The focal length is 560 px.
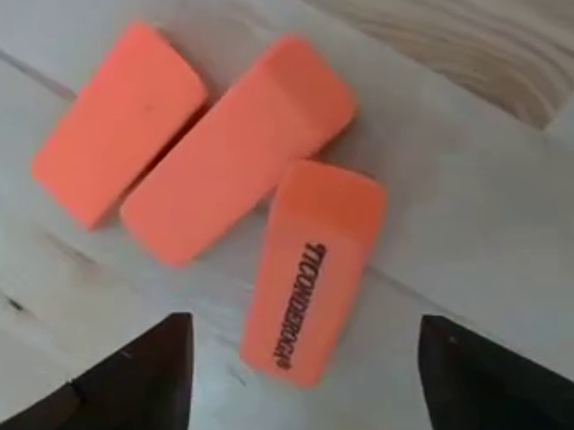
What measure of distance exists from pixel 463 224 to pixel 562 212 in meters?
0.018

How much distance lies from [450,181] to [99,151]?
3.01 inches

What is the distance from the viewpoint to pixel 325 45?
114 mm

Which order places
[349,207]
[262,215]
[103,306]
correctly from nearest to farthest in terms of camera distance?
[349,207]
[262,215]
[103,306]

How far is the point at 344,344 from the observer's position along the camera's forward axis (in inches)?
5.53

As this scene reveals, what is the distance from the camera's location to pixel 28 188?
0.150 m

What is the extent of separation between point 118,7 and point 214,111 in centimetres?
3.4

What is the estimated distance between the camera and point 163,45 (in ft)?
0.367

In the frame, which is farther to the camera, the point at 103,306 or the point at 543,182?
the point at 103,306

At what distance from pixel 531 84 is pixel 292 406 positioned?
10.0 centimetres

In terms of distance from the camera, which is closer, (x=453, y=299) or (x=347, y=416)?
(x=453, y=299)

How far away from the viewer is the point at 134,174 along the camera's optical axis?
0.412 feet

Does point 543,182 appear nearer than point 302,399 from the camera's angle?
Yes

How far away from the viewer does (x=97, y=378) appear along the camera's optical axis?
2.93 inches

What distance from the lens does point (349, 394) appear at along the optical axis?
147mm

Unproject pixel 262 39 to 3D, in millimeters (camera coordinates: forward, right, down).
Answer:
(116, -5, -36)

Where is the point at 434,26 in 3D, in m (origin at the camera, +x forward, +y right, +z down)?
(0.107, 0.027, -0.035)

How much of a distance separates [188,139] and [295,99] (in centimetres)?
2.5

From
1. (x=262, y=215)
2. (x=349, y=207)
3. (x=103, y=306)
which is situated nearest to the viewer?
(x=349, y=207)

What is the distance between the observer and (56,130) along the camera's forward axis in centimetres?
12.8

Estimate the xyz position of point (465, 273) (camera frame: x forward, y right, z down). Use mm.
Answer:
(124, 39, 13)

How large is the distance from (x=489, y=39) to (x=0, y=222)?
0.445ft

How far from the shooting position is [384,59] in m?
0.111
